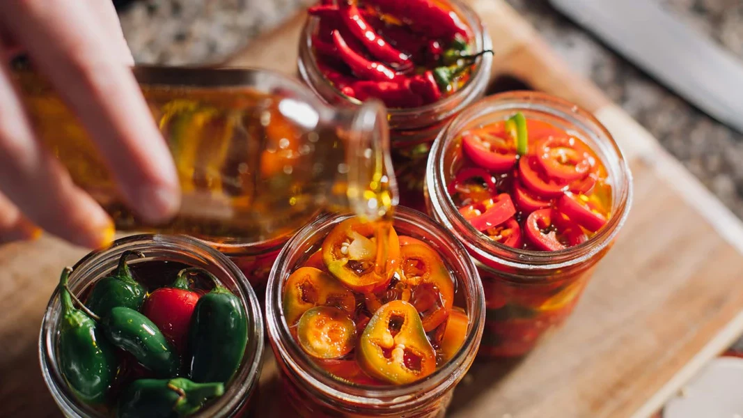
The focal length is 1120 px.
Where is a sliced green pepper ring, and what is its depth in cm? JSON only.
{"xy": [428, 283], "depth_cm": 43.8}
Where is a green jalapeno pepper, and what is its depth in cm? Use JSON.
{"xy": [84, 350], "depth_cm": 39.3}
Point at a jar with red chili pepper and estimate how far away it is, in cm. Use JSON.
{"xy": [528, 207], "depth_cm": 46.0}
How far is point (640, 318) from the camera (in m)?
0.510
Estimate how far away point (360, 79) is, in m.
0.484
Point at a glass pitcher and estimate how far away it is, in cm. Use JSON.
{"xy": [236, 152], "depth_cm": 38.5}
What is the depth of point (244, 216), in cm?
39.6
